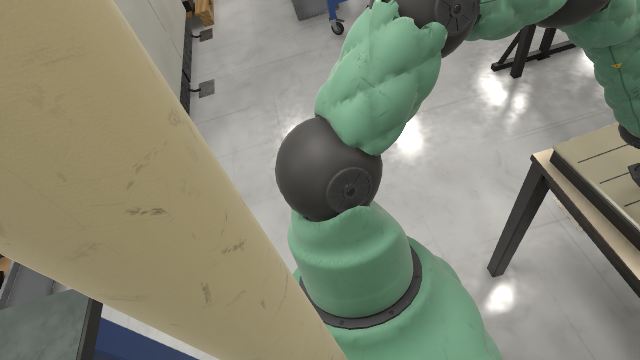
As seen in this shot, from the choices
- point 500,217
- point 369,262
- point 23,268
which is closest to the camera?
point 369,262

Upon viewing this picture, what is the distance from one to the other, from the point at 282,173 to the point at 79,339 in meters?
0.57

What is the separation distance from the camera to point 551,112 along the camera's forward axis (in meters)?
1.94

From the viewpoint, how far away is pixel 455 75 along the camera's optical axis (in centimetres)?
227.5

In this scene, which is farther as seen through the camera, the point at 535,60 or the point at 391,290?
the point at 535,60

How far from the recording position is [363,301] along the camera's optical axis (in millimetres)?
394

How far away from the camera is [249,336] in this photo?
0.435 feet

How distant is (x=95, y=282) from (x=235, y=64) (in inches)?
119.86

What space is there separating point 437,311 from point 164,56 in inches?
95.82

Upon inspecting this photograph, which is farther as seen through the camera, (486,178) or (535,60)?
(535,60)

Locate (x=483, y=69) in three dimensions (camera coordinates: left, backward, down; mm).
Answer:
(-1057, -2257, -714)

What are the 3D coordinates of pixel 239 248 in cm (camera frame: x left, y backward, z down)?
(2.5, -10.7, 2.1)

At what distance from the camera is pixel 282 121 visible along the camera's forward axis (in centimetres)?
233.9

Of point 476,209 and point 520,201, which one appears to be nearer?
point 520,201

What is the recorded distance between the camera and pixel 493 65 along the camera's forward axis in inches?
86.78

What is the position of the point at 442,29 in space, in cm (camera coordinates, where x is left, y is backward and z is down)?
(-10.7, -30.6, -13.2)

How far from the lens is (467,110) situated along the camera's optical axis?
206.9 centimetres

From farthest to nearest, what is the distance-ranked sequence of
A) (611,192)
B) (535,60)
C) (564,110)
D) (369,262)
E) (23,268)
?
(535,60), (564,110), (23,268), (611,192), (369,262)

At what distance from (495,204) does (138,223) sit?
1824 millimetres

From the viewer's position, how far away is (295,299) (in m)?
0.16

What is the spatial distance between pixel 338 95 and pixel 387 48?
0.06m

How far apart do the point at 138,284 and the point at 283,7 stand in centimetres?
366.8

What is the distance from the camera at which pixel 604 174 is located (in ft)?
2.58
